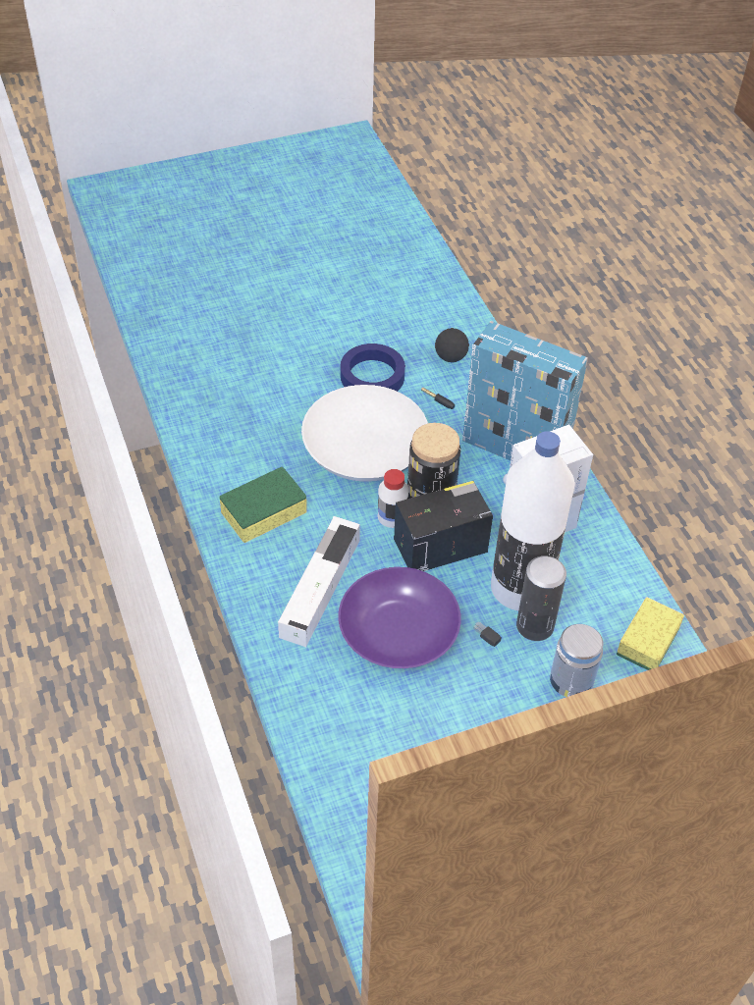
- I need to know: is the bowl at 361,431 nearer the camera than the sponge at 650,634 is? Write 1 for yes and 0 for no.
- 0
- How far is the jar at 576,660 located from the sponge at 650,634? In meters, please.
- about 0.16 meters
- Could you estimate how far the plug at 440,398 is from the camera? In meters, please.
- about 2.05 meters
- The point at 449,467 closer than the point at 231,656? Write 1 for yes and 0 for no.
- 1
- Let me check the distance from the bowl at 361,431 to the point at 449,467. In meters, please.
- about 0.25 meters
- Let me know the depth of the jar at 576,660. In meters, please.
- about 1.63 meters
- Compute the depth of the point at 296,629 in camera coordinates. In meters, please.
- about 1.73 meters
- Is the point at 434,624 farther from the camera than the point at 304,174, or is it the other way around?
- the point at 304,174
